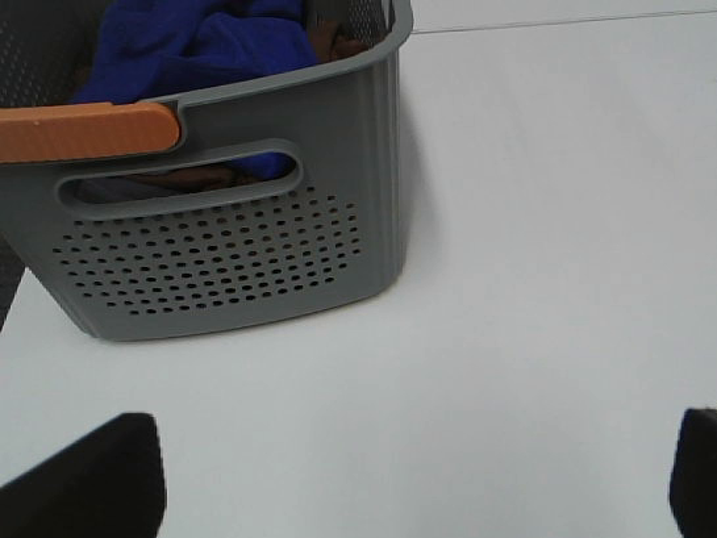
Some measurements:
(1) Does the TCP fall short of the orange handle grip after 17 inches along its heading?
Solution: no
(2) What vertical offset, in the gripper frame, lies between the orange handle grip and the gripper's approach axis? (in inches)
Solution: up by 1.3
(3) What forward distance along the gripper's axis separates the fingertips from the grey perforated basket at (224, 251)? (in inches) Number only.
Solution: 10.3
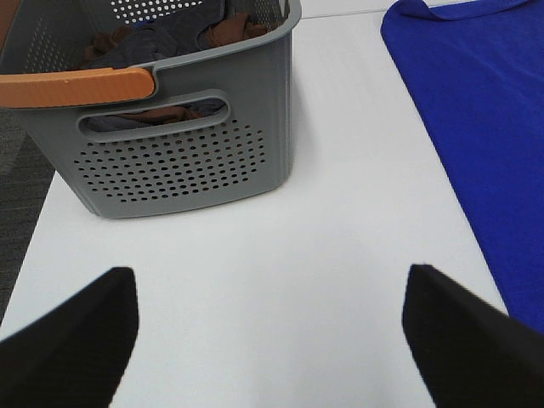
(4) Does the TCP fall short of the orange handle after 3 inches along its heading?
Solution: yes
(5) What vertical offset, in the gripper frame, lies between the orange handle and the gripper's approach axis? (in inches)
Solution: up by 1.3
(6) What forward distance along the gripper's axis separates the fingertips from the grey basket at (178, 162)? (in inches) Number only.
Solution: 10.5
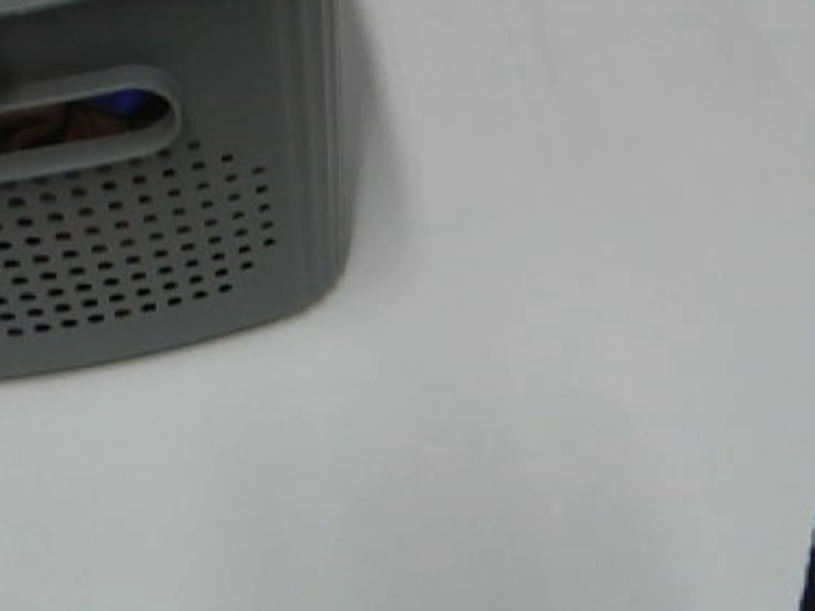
(7) Does the TCP fall short of the grey perforated basket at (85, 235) after 21 inches along its heading?
Solution: no
